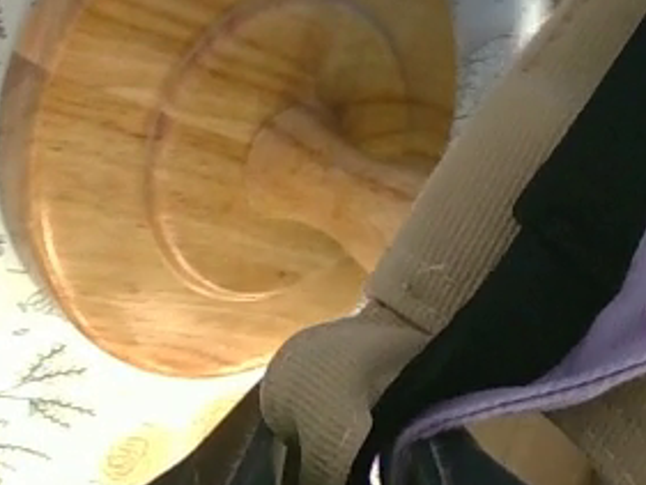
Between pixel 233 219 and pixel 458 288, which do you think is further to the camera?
pixel 233 219

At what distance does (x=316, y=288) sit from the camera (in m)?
0.29

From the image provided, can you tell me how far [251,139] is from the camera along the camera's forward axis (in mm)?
253

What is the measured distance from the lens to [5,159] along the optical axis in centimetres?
22.9

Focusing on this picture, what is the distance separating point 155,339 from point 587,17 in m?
0.17

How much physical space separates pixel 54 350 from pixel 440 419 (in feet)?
0.59

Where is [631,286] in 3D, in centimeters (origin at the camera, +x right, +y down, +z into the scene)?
(4.4, 0.6, 12.5)

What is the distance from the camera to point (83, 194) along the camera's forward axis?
23.1 cm

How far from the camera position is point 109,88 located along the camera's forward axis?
0.23 meters

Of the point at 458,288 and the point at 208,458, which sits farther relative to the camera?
the point at 458,288

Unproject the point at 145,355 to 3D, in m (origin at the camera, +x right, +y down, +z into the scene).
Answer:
(-0.052, 0.033, 0.265)

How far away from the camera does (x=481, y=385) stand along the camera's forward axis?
0.12 m

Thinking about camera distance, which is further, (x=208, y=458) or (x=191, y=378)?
(x=191, y=378)

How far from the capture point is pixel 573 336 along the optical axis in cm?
12.6

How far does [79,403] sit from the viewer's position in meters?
0.28

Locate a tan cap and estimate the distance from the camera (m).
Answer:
(633, 21), 0.135 m

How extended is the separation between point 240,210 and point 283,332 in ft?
0.18

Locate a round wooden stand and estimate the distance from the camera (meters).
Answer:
[224,145], 0.248 meters

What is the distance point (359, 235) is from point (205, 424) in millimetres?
131
